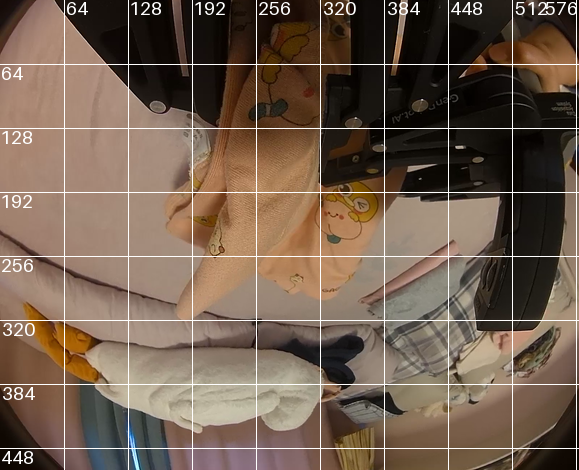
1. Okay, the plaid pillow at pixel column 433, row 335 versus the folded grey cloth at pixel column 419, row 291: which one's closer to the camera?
The folded grey cloth
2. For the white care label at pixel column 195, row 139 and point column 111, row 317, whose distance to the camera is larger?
Point column 111, row 317
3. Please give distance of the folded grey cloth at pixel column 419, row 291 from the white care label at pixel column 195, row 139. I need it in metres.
0.467 m
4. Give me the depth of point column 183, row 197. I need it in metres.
0.121 m
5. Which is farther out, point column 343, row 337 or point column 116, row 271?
Point column 343, row 337
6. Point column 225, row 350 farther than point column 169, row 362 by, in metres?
0.060 m
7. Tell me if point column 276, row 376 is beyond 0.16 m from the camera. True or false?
True
